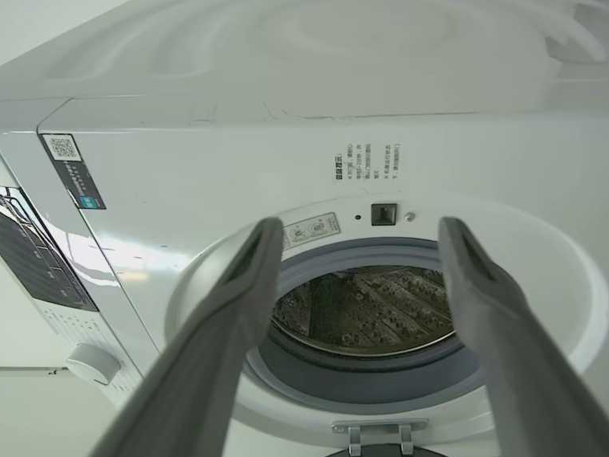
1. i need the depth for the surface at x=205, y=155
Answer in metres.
~0.29 metres
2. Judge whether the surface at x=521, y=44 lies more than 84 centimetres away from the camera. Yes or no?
no
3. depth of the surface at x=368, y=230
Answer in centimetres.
~35 centimetres
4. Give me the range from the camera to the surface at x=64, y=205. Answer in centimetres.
~33 centimetres
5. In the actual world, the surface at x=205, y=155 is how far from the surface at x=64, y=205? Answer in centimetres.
~13 centimetres
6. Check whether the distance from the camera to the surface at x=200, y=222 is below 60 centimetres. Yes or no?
yes
